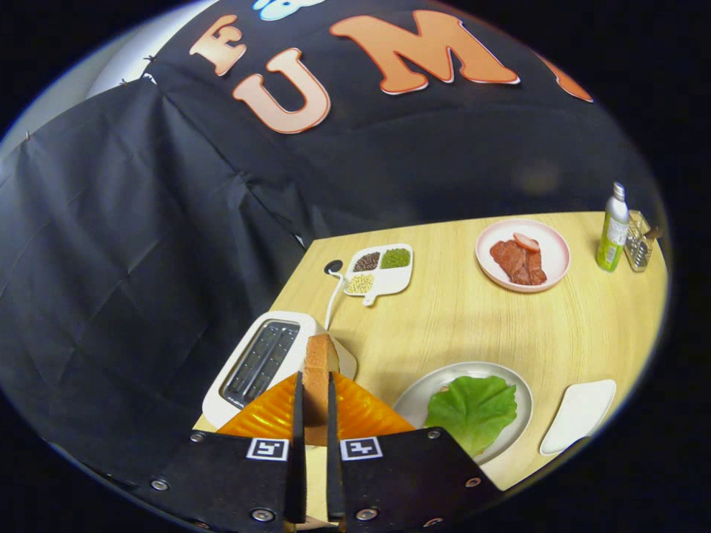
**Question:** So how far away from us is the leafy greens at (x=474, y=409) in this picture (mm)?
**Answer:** About 235 mm from the camera.

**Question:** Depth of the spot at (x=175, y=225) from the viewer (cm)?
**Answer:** Approximately 71.9 cm.

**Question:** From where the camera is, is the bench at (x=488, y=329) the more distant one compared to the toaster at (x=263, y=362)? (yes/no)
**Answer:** Yes.

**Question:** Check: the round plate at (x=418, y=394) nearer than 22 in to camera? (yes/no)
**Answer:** Yes.

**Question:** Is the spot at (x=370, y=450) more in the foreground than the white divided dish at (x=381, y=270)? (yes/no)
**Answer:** Yes.

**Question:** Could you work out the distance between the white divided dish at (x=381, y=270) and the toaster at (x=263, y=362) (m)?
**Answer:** Approximately 0.363 m.

